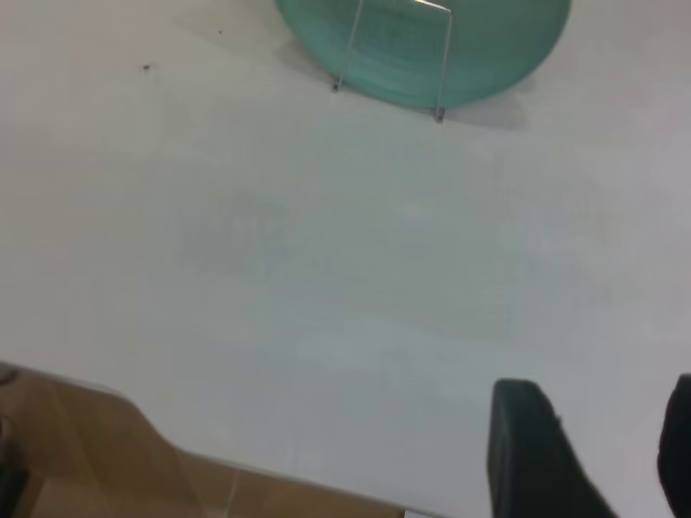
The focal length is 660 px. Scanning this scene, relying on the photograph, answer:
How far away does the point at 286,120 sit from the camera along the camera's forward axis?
505 millimetres

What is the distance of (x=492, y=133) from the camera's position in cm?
51.1

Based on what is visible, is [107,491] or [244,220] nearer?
[244,220]

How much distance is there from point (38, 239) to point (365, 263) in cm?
22.4

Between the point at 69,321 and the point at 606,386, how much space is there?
35.1 centimetres

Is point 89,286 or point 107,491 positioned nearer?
point 89,286

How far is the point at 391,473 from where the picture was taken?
40.2 cm

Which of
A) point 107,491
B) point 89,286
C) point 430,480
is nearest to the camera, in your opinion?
point 430,480

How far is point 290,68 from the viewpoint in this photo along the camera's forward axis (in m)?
0.526

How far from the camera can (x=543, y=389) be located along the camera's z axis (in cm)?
42.9

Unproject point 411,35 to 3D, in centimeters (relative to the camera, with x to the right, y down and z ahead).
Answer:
(5.5, -17.7, 50.9)

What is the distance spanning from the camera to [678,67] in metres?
0.549

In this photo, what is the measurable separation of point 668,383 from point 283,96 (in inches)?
13.51

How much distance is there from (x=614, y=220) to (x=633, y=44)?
0.174 meters

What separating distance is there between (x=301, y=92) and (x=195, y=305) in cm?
19.3

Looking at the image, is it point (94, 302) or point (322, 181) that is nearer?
point (94, 302)

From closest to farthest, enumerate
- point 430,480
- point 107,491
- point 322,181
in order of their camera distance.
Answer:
point 430,480
point 322,181
point 107,491

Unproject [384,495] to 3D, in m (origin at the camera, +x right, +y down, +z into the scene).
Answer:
(0.027, 0.139, 0.396)

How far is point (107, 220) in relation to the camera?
0.461 m

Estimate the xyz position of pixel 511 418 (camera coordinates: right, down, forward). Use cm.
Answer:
(2.8, 2.5, 10.9)

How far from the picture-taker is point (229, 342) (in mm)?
429

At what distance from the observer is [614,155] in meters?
0.508

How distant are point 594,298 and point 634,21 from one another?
268mm
